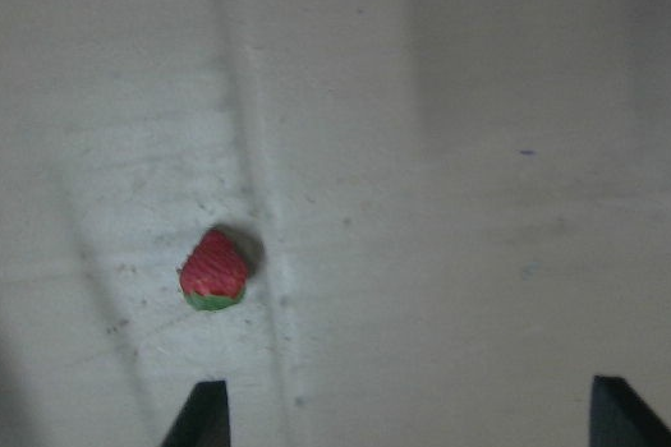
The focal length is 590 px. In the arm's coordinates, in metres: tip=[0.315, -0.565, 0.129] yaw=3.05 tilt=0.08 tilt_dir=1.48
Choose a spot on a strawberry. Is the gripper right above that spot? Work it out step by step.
Strawberry: pixel (215, 272)
Where the gripper would land: (387, 246)
Offset right in the picture ≈ -0.082 m
Offset up in the picture ≈ -0.007 m
Picture right, in the arm's axes = (cos(yaw), sin(yaw)) = (cos(3.05), sin(3.05)) = (-0.996, 0.091)
Picture up, in the arm's axes = (-sin(yaw), cos(yaw)) = (-0.091, -0.996)
Move = offset right × picture right + offset up × picture up = -0.082 × (-0.996, 0.091) + (-0.007) × (-0.091, -0.996) = (0.082, 0.000) m
Target = tip + move = (0.315, -0.565) + (0.082, 0.000) = (0.397, -0.565) m
Distance to move = √(0.082² + 0.000²) = 0.082 m
Lined up (within 0.02 m)? 0.082 ≥ 0.02, so no
